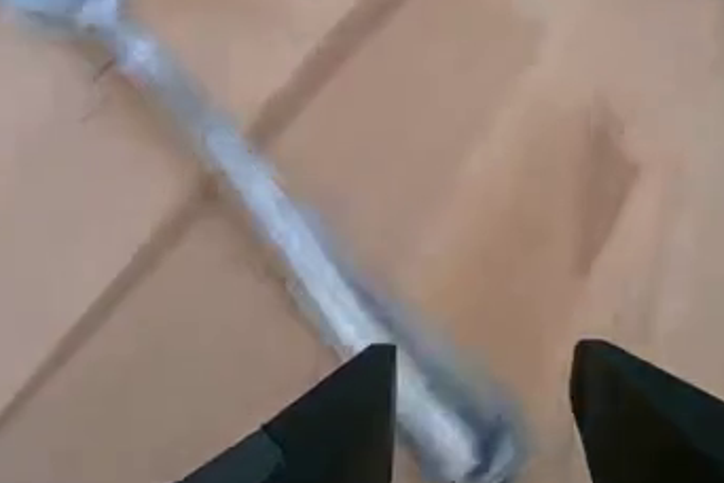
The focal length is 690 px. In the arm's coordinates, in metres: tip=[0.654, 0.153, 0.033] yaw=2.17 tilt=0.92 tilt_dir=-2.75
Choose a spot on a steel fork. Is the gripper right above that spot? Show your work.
Steel fork: at (238, 170)
Going straight down, the gripper lands at: (454, 416)
Offset right in the picture ≈ -0.045 m
Offset up in the picture ≈ 0.046 m
Picture right, in the arm's axes = (cos(yaw), sin(yaw)) = (cos(2.17), sin(2.17)) = (-0.564, 0.826)
Picture up, in the arm's axes = (-sin(yaw), cos(yaw)) = (-0.826, -0.564)
Move = offset right × picture right + offset up × picture up = -0.045 × (-0.564, 0.826) + 0.046 × (-0.826, -0.564) = (-0.013, -0.063) m
Target = tip + move = (0.654, 0.153) + (-0.013, -0.063) = (0.641, 0.090) m
Distance to move = √((-0.013)² + (-0.063)²) = 0.064 m
Lined up (within 0.02 m)? 0.064 ≥ 0.02, so no
